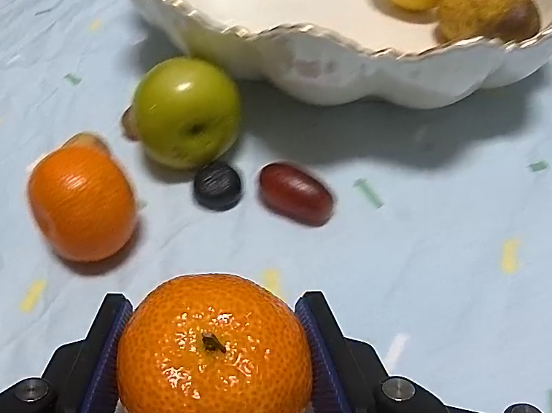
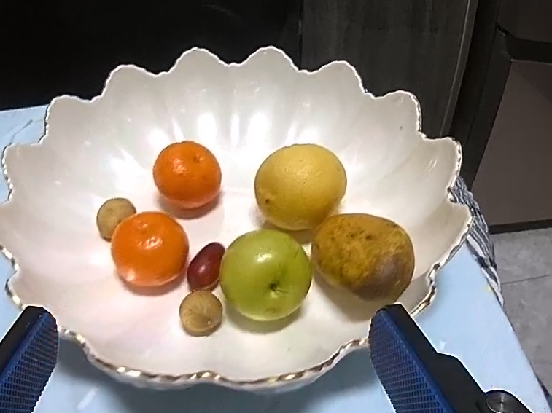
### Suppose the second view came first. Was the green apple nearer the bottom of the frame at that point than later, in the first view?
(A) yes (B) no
A

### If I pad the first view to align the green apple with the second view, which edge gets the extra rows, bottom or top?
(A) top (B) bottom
A

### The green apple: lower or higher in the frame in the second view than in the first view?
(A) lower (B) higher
A

